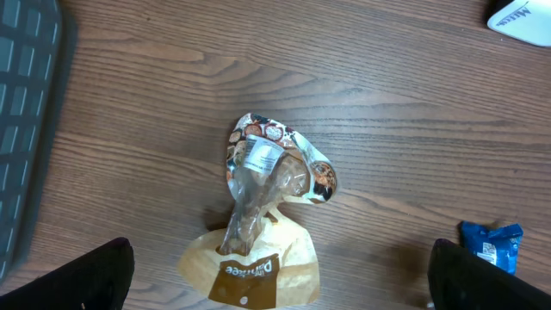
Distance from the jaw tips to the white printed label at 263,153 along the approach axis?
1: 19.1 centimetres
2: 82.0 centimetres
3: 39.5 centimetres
1
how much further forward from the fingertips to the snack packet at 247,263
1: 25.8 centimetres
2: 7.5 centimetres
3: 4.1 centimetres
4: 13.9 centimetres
4
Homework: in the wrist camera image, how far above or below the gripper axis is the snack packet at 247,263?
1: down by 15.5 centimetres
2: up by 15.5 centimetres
1
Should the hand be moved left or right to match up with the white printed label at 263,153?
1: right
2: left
2
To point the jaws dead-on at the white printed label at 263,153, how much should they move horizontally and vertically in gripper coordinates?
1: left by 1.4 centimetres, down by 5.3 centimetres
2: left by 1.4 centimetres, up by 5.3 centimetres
1
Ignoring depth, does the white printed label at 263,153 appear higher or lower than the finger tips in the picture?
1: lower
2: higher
2
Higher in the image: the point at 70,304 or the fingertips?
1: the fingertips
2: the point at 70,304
1
